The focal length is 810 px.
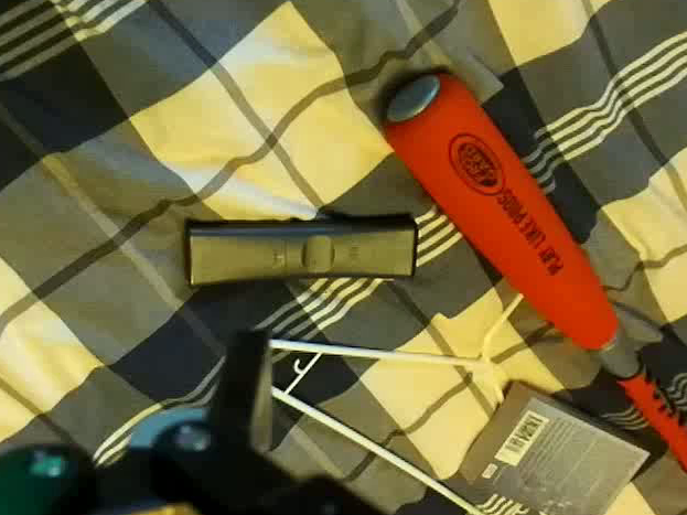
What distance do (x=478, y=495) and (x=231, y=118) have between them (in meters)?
0.45

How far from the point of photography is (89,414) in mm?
654

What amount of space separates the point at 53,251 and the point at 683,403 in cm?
61.1

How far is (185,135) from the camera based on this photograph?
59.3 centimetres

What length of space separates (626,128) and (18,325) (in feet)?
1.72

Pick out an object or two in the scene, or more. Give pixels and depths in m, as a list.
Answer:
- remote control [302,251]: 0.653 m

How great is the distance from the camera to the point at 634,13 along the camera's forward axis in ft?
2.16

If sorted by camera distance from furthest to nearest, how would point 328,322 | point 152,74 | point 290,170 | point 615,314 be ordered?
1. point 615,314
2. point 328,322
3. point 290,170
4. point 152,74

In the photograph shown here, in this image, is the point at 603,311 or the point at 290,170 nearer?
the point at 290,170

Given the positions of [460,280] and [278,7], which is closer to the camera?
[278,7]

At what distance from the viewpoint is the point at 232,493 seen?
0.331 ft

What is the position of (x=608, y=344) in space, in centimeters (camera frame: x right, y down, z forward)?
(23.9, 7.9, 73.3)

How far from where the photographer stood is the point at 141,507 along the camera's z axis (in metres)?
0.11

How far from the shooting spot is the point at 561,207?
69.4 cm

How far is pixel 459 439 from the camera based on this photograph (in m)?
0.77

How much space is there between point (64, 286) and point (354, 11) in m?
0.30

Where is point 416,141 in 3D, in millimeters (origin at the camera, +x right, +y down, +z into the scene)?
(54, -86, 603)

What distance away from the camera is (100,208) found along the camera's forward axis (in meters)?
0.60
